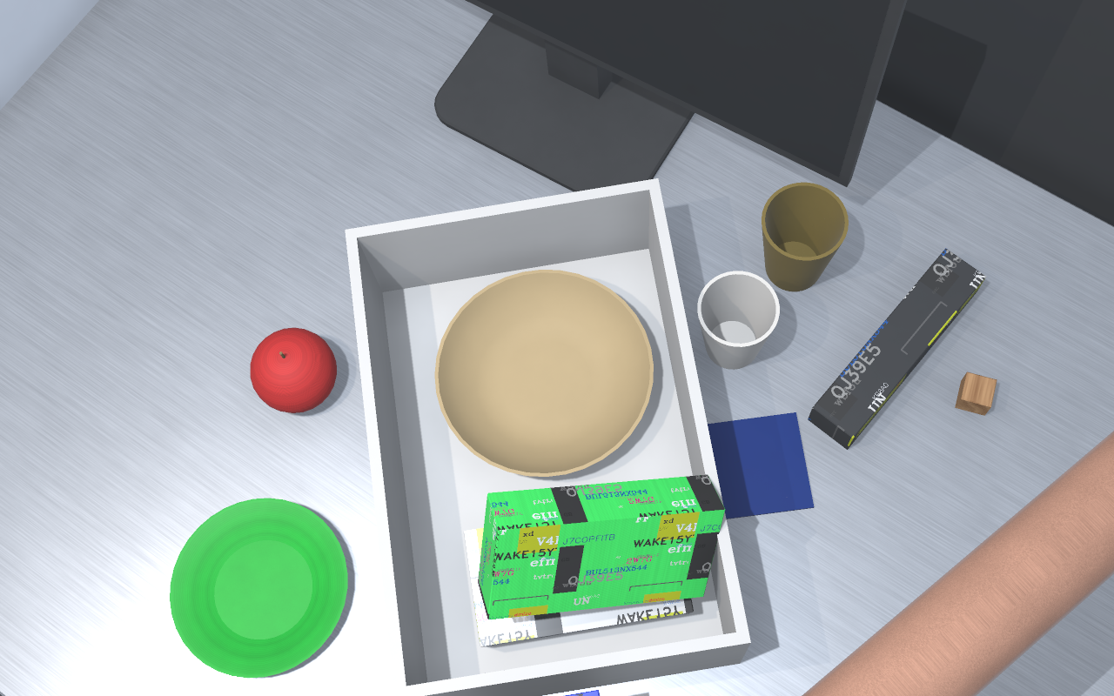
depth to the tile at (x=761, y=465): 114.7 cm.
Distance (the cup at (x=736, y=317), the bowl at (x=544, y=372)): 17.4 cm.
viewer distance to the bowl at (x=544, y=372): 118.3 cm.
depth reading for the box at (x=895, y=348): 114.1 cm.
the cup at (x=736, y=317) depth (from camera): 118.6 cm.
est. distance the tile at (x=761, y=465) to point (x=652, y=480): 16.7 cm.
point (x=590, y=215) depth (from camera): 114.0 cm.
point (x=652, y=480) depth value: 101.4 cm.
